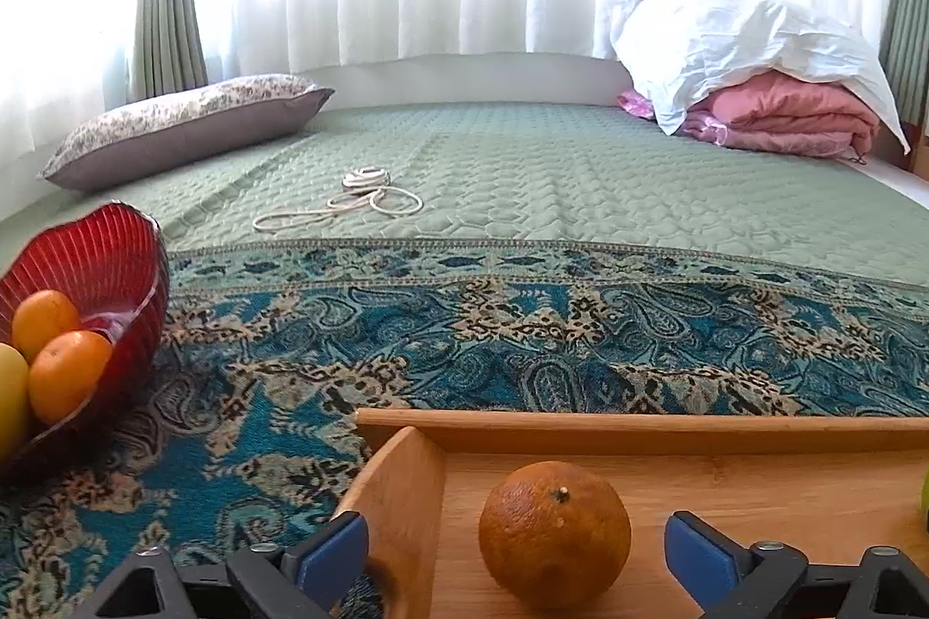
Operator: Hey, how wide's the orange in metres? Leave out the unit.
Robot: 0.052
Operator: If I drew a straight line from the tray near (x=665, y=432) to the red bowl near (x=99, y=276), how long would it be in metres? Leave out the unit.
Robot: 0.406
Operator: How far is the tray from me, looking through this camera in metres? Leave out the unit.
Robot: 0.239
